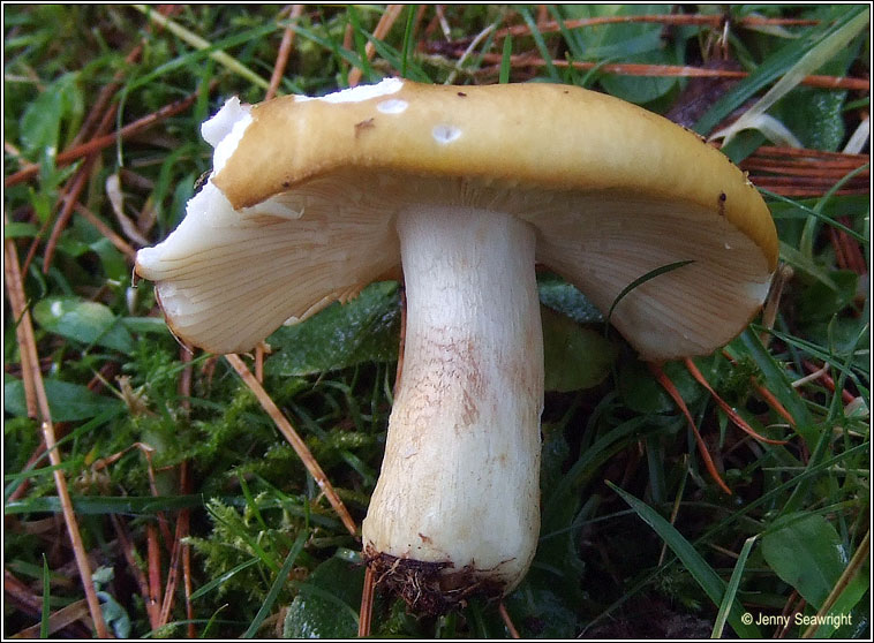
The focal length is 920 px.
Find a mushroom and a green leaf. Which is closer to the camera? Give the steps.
Mushroom: pixel (464, 277), depth ≈ 11.7 cm
Green leaf: pixel (340, 334), depth ≈ 14.5 cm
Depths: 11.7 < 14.5
Closer to the camera: mushroom
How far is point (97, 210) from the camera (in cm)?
17.3
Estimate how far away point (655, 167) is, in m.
0.096
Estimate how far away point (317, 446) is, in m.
0.137
